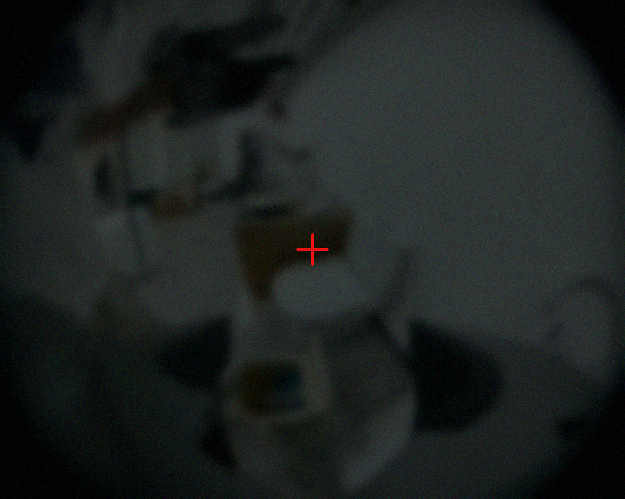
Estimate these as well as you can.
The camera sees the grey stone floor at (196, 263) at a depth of 1.185 m.
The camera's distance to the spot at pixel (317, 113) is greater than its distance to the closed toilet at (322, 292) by 0.614 m.
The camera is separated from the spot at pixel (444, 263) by 0.509 m.
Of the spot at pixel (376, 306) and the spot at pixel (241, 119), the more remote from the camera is the spot at pixel (241, 119).
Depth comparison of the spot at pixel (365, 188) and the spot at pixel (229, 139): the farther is the spot at pixel (229, 139).
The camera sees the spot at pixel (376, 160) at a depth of 0.779 m.
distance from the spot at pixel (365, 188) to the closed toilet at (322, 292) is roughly 0.720 m
